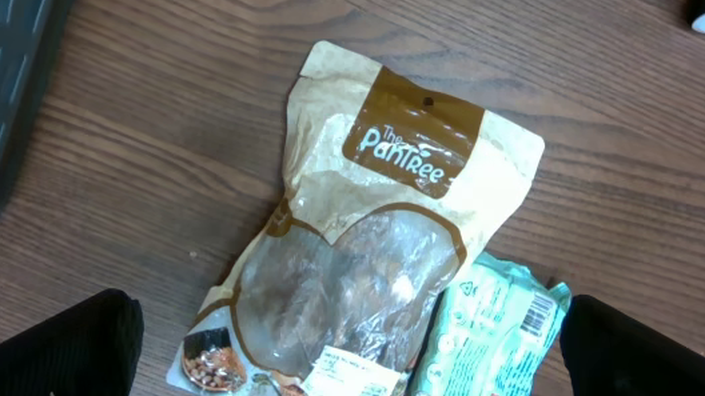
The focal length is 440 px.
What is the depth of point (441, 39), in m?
0.28
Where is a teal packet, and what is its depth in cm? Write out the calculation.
Pixel: (500, 316)
Opposite edges: (436, 322), (541, 360)
Apparent size = √((541 − 436)² + (360 − 322)²) = 112 px
Real size ≈ 7.1 cm
Distance from the camera = focal length × real size / apparent size = 440 × 7.1 / 112 = 27.9 cm
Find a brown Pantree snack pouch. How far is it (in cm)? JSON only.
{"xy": [407, 167], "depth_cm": 25.2}
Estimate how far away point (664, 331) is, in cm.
30.3
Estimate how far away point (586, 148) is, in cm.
29.0
